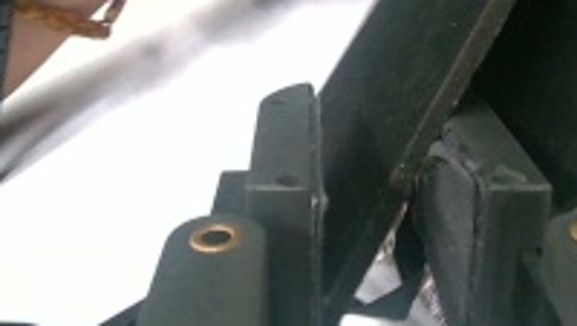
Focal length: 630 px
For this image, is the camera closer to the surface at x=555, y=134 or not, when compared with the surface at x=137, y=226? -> Yes.
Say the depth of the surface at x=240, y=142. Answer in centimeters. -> 22.2 cm.
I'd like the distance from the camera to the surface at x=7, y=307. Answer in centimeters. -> 24.0 cm.
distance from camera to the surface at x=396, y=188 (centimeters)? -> 8.6 cm.
